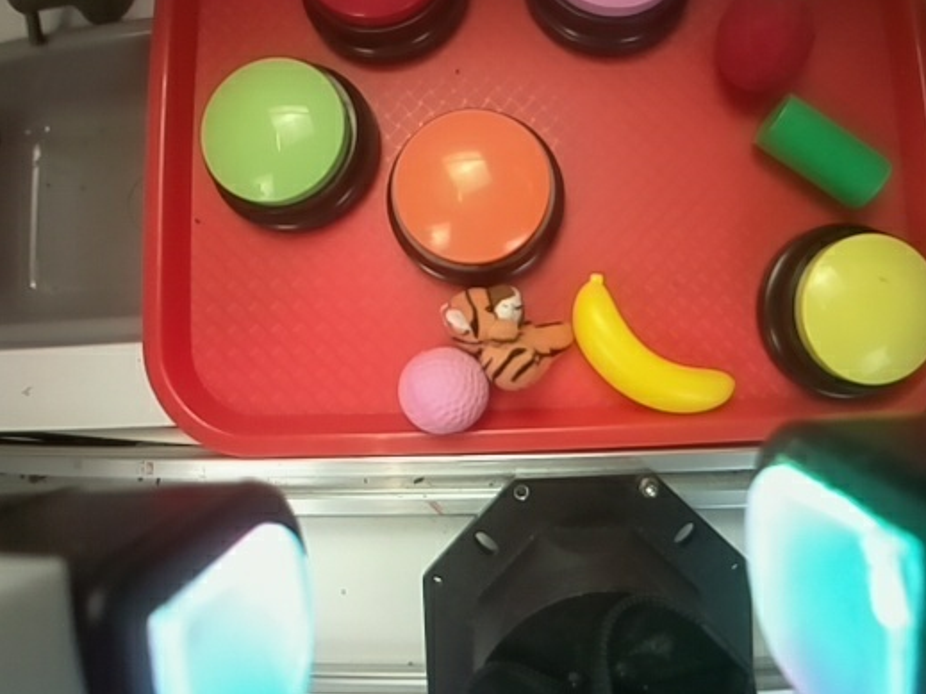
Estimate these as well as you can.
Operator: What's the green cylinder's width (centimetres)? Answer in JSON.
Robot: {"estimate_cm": 2.9}
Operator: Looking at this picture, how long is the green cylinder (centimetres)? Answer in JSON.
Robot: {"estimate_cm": 6.4}
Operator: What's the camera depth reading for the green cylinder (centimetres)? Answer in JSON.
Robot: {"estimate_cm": 28.0}
